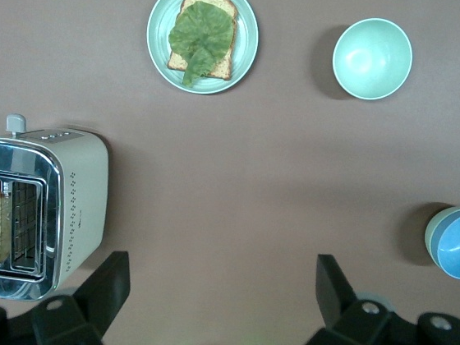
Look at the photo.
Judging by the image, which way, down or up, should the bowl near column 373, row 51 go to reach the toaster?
down
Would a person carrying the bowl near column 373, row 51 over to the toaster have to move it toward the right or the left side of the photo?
left
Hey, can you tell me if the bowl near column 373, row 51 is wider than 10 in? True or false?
false
